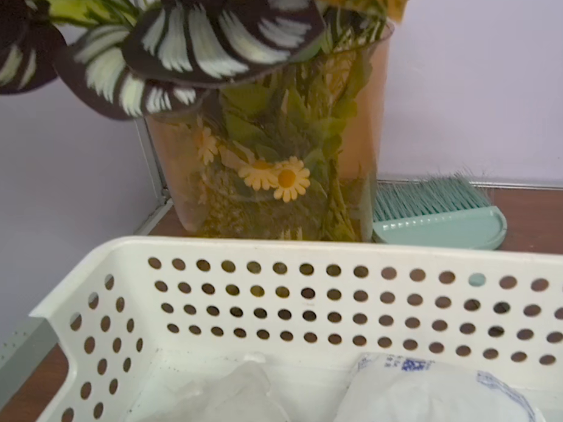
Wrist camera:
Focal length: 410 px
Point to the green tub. There isn't a green tub in this view.
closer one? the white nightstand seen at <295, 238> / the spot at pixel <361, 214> I don't see the white nightstand anywhere in the frame.
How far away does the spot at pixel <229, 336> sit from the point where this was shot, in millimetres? Estimated at 264 millimeters.
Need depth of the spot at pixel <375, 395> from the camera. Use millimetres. That's 205 millimeters.
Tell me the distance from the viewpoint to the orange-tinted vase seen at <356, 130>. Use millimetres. 258 millimeters or so.
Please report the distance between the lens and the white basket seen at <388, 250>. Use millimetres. The depth is 217 millimeters.
